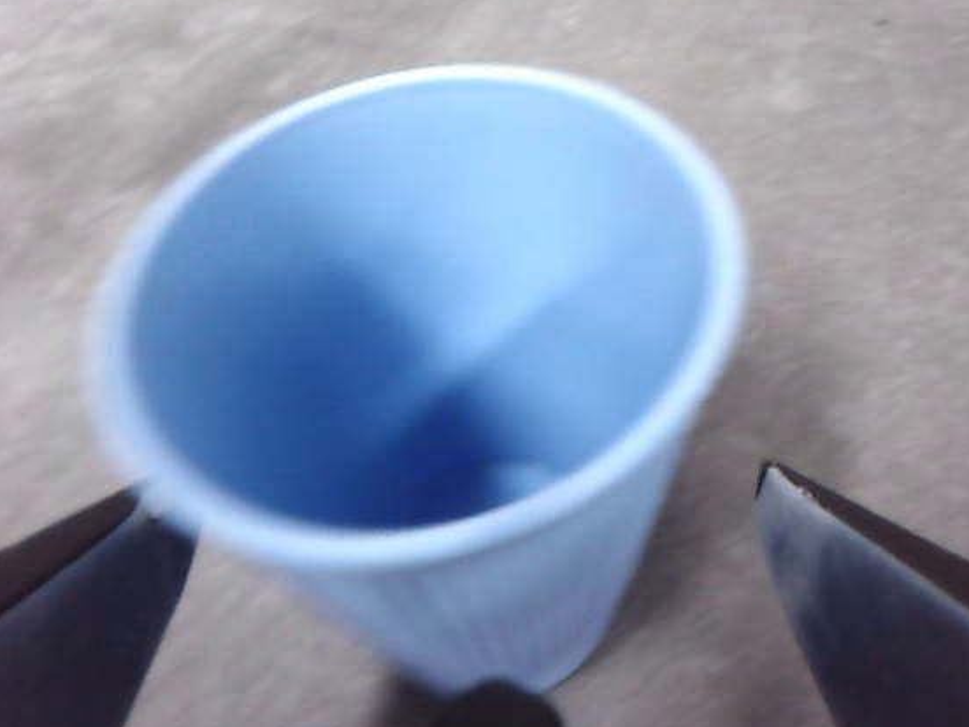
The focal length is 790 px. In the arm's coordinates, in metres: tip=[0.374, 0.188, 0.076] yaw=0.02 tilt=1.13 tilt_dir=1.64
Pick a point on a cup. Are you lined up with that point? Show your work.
Cup: pixel (409, 341)
Going straight down, the gripper lands at: (502, 620)
Gap right in the image ≈ -0.012 m
Gap up in the image ≈ 0.025 m
Image right, in the arm's axes = (cos(yaw), sin(yaw)) = (cos(0.02), sin(0.02)) = (1.000, 0.020)
Image up, in the arm's axes = (-sin(yaw), cos(yaw)) = (-0.020, 1.000)
Move = gap right * image right + gap up * image up = -0.012 * (1.000, 0.020) + 0.025 * (-0.020, 1.000) = (-0.013, 0.025) m
Target = tip + move = (0.374, 0.188) + (-0.013, 0.025) = (0.361, 0.213) m
Distance to move = sqrt((-0.013)^2 + 0.025^2) = 0.028 m
Lined up (within 0.02 m)? 0.028 >= 0.02, so no
